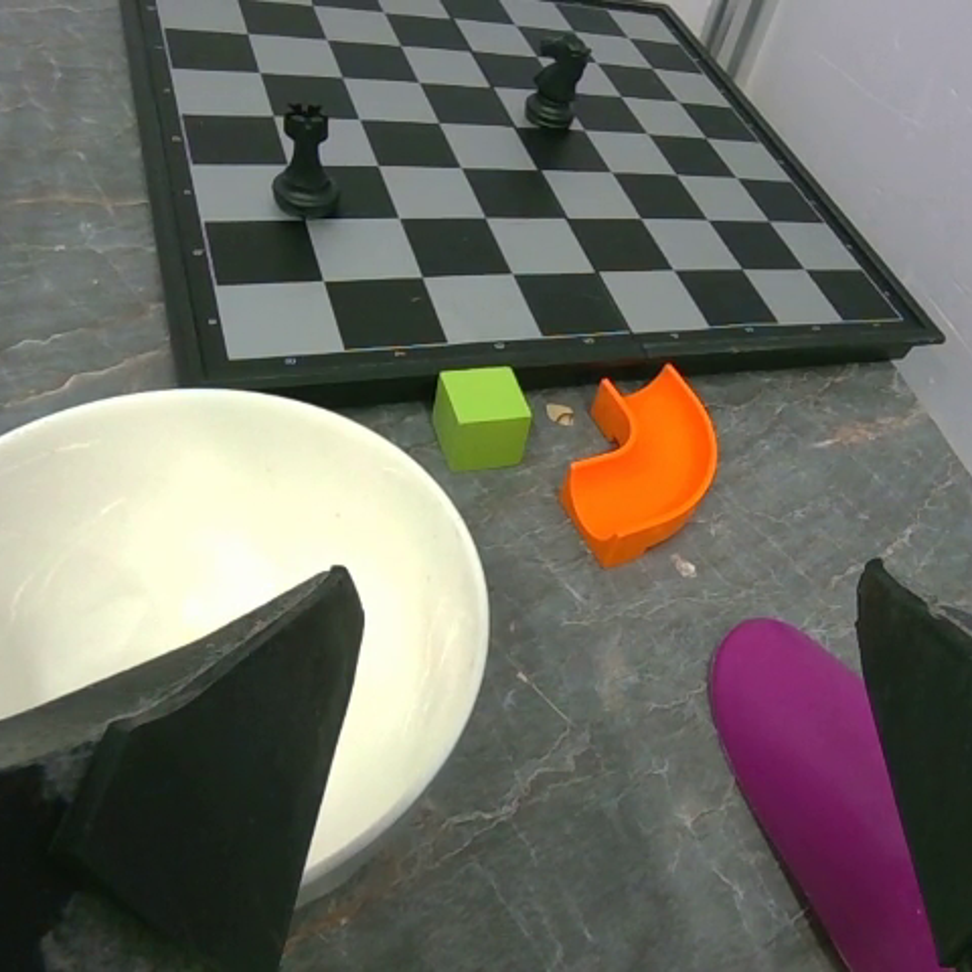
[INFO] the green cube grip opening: 0.03 metres
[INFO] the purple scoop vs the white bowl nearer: the white bowl
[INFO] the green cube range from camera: 0.29 metres
